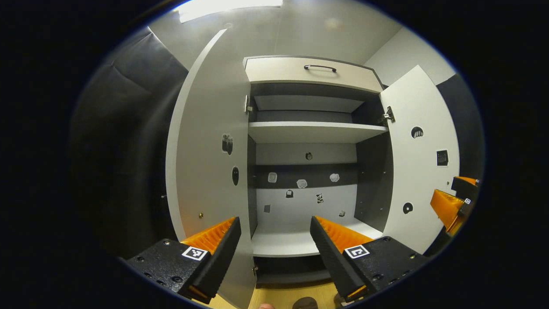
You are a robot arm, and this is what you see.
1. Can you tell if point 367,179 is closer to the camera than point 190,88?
no
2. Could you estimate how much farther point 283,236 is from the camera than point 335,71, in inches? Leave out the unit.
3.7
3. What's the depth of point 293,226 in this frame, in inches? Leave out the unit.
21.5
